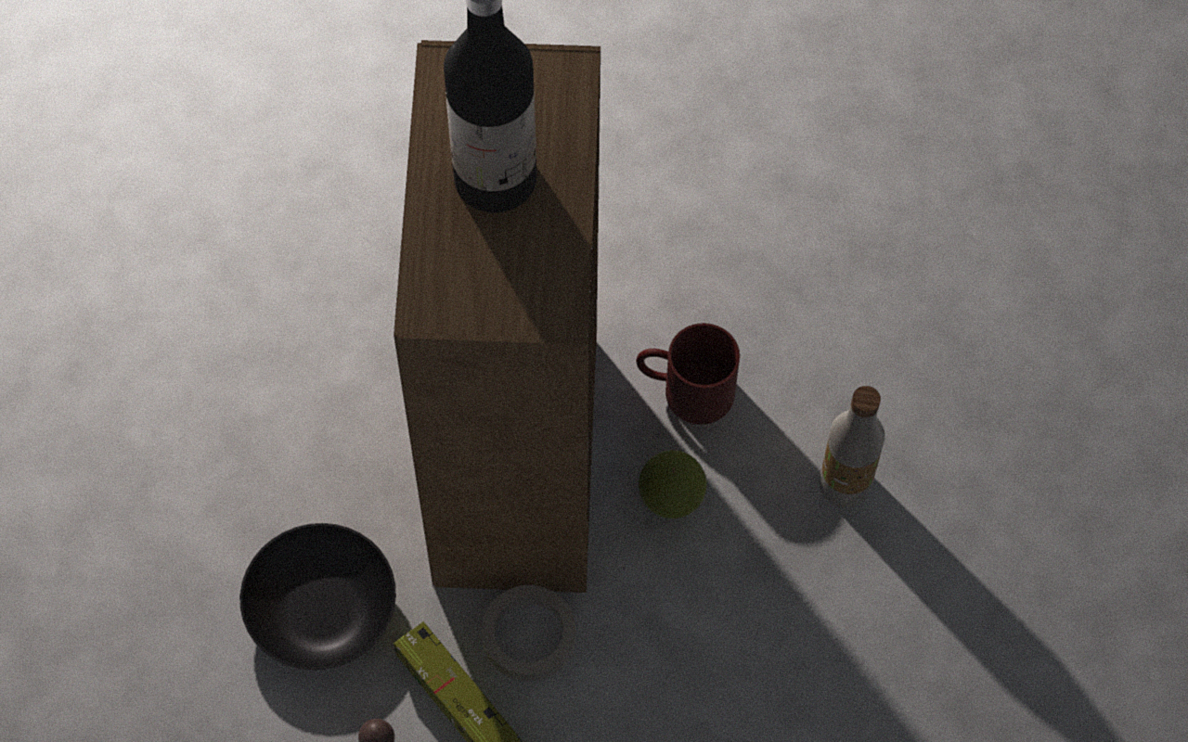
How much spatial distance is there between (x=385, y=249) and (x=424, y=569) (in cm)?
41.0

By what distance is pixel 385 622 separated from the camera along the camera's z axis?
105.62 inches

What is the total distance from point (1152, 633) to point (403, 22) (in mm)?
1175

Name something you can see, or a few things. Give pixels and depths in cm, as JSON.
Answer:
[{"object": "mug", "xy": [698, 372], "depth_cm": 284.8}, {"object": "bottle", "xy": [491, 111], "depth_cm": 206.6}]

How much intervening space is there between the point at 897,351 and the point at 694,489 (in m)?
0.320

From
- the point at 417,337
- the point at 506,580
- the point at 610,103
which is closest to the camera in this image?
the point at 417,337

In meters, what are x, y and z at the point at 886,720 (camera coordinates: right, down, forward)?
(0.319, 0.381, 2.673)

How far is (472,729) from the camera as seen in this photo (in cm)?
262.3

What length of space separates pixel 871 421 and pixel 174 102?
3.222 feet

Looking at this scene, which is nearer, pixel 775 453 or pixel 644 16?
pixel 775 453

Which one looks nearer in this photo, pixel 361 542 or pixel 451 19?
pixel 361 542

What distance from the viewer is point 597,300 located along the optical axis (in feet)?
9.055

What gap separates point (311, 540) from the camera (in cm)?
273.7

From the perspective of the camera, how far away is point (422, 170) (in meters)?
2.242

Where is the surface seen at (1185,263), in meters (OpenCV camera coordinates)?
(0.705, -0.128, 2.917)

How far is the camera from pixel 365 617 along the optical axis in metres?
2.713

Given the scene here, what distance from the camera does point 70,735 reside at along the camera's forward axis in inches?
104.74

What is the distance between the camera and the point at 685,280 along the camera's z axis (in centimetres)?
290.4
